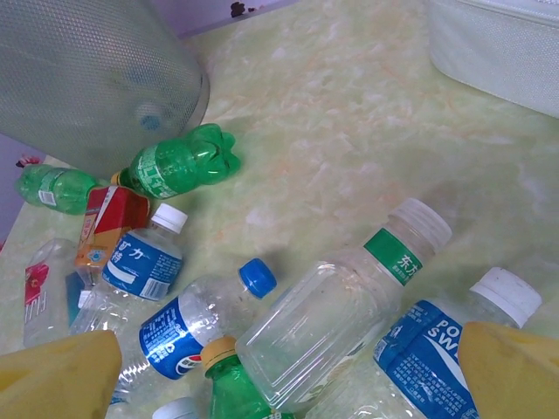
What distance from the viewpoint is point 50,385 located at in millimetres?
68

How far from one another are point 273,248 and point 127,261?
133 mm

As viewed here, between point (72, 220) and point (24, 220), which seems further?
point (24, 220)

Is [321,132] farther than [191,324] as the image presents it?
Yes

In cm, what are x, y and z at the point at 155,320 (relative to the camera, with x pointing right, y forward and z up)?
(-10.2, 27.3, -8.9)

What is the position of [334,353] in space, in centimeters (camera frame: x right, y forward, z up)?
(3.2, 20.9, -8.9)

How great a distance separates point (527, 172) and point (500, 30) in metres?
0.099

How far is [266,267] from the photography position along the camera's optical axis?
28.4 centimetres

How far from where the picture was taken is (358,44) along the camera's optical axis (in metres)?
0.368

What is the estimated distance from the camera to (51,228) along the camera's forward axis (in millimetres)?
503

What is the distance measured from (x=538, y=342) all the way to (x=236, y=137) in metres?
0.359

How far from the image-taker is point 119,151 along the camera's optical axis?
398 mm

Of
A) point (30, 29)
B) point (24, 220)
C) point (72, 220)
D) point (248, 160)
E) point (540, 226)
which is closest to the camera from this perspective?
point (540, 226)

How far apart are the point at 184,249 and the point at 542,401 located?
0.339 meters

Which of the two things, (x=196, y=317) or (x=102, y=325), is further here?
(x=102, y=325)

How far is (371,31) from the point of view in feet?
1.202

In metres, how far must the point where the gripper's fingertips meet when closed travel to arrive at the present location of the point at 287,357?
0.133

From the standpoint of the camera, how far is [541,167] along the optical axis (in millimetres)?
241

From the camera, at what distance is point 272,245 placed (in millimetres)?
318

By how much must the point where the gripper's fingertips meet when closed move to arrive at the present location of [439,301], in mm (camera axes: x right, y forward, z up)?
(89, 102, -16)

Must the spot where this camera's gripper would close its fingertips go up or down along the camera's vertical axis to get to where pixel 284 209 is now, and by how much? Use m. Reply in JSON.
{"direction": "up", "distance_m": 0.037}

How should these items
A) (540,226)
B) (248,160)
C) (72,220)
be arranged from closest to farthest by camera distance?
(540,226) < (248,160) < (72,220)

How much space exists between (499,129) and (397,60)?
0.406 feet

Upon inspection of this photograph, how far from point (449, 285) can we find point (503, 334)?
0.573ft

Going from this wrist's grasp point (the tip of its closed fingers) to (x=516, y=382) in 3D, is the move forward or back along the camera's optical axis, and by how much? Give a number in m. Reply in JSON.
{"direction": "back", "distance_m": 0.022}

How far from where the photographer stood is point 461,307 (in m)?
0.192

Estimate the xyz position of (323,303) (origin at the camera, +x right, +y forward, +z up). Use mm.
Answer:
(26, 216, -59)
